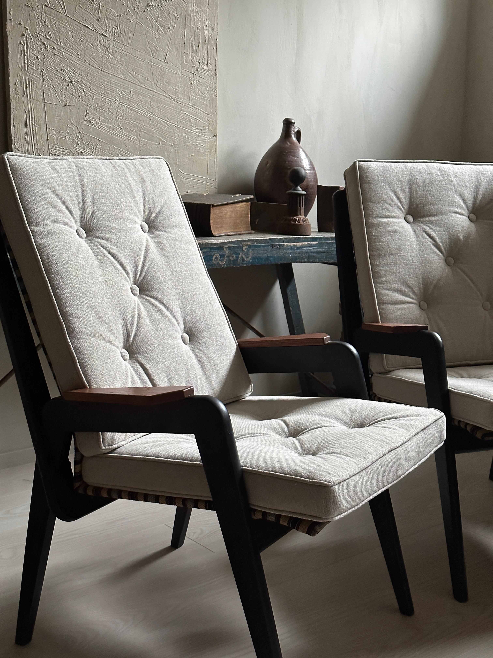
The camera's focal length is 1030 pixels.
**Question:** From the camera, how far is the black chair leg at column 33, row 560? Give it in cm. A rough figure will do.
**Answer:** 188

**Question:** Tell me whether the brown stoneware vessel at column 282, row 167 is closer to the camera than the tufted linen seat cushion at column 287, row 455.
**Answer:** no

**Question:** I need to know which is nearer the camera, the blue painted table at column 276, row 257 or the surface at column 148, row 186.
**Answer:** surface at column 148, row 186

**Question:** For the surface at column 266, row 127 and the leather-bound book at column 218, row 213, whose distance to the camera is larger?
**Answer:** surface at column 266, row 127

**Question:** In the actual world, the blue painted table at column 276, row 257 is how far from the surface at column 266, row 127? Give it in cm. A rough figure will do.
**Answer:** 54

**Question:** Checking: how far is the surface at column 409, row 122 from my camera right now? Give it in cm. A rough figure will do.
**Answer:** 333

